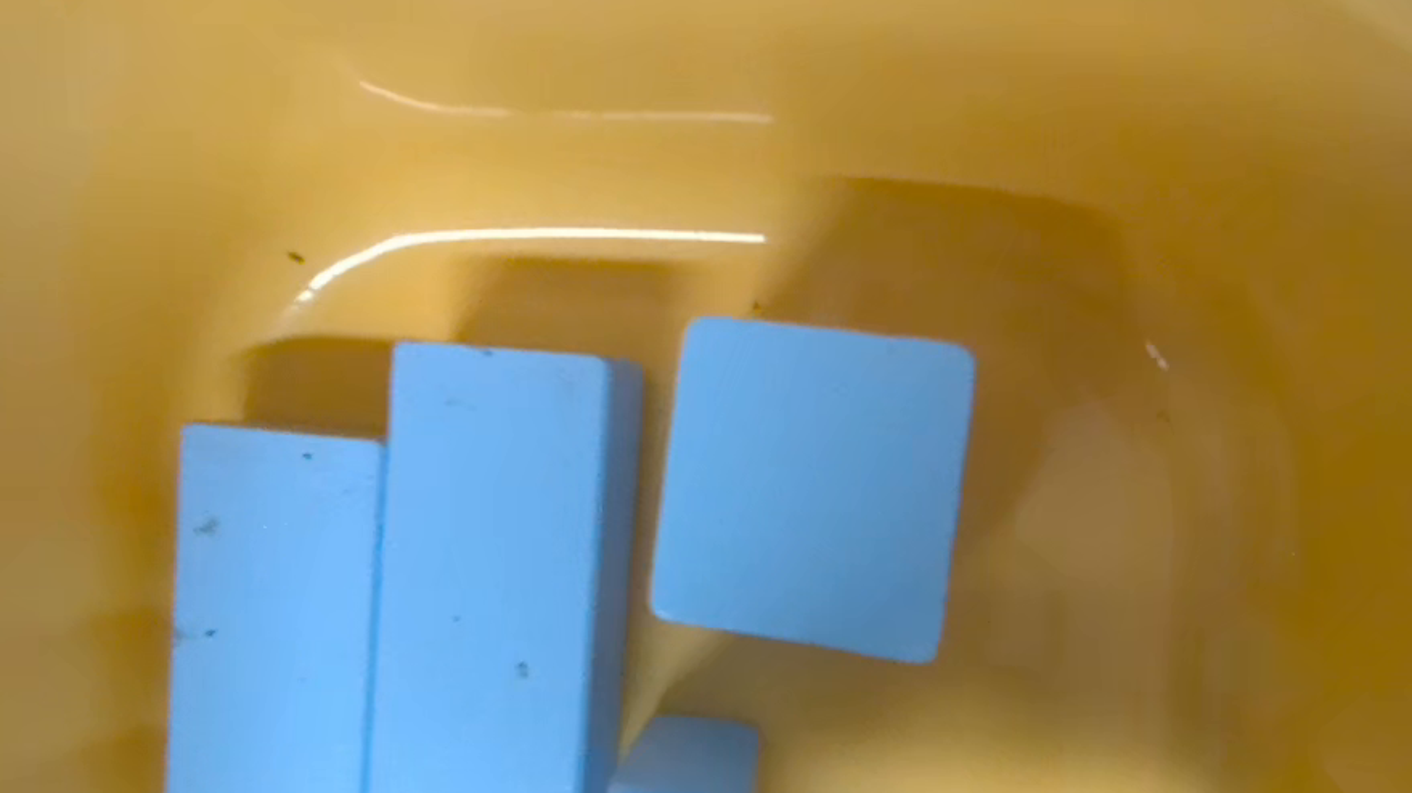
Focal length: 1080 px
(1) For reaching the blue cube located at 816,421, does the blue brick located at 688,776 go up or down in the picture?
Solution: up
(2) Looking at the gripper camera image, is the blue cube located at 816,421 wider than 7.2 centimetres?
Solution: no
